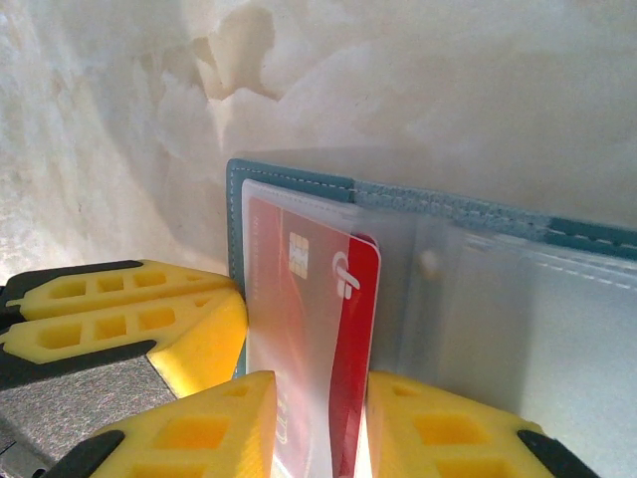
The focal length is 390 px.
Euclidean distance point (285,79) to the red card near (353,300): 6.8 centimeters
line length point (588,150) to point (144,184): 16.5 centimeters
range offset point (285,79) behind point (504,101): 3.4 centimeters
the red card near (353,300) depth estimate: 9.0 centimeters
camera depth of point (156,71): 15.3 centimeters
